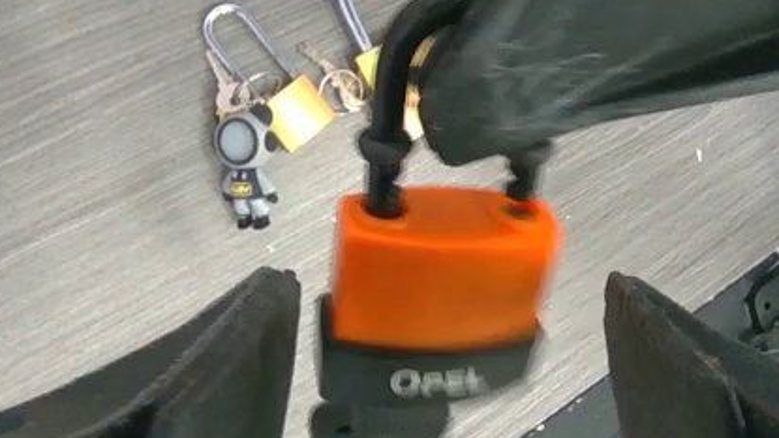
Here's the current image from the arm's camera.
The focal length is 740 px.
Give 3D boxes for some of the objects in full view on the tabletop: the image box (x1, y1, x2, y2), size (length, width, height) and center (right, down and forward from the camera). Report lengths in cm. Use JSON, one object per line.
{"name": "astronaut figurine keychain", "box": [203, 4, 280, 229], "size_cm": [10.2, 2.4, 2.5], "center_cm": [-6.8, -4.7, 34.7]}

